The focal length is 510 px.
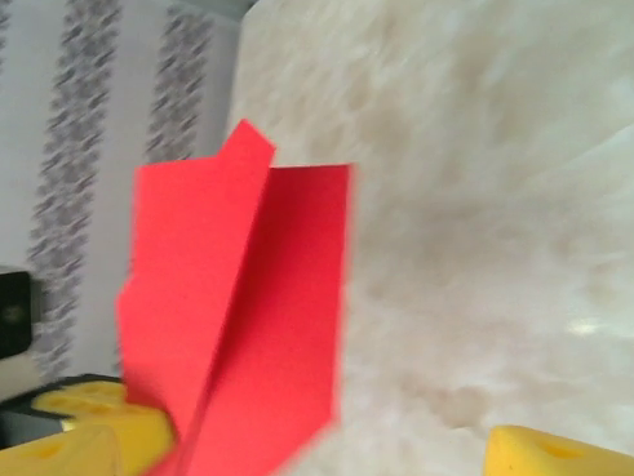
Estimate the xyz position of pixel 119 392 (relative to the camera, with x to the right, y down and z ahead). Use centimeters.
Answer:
(-8.8, 6.9, 22.1)

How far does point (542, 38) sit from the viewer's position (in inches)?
11.27

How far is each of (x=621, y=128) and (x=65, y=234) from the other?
2.165 ft

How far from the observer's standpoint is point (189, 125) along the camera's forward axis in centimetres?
75.4

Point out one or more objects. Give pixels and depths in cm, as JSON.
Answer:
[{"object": "red paper", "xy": [242, 332], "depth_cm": 18.3}]

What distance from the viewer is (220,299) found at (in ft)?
0.588

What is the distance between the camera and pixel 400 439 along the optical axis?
332mm

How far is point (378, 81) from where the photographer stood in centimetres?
42.0

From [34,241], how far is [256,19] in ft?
1.397

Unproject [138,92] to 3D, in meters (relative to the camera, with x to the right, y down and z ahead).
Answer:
(-0.253, -0.207, 0.720)

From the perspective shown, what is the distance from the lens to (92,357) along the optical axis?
2.308 ft

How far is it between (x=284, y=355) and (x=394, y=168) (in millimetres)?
236

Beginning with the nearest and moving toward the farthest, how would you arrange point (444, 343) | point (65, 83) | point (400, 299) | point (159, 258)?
1. point (159, 258)
2. point (444, 343)
3. point (400, 299)
4. point (65, 83)

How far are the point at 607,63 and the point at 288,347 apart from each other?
0.682 feet

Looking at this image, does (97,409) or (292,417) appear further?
(97,409)

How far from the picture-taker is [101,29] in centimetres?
69.1

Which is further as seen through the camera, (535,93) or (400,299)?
(400,299)

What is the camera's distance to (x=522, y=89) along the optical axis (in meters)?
0.292
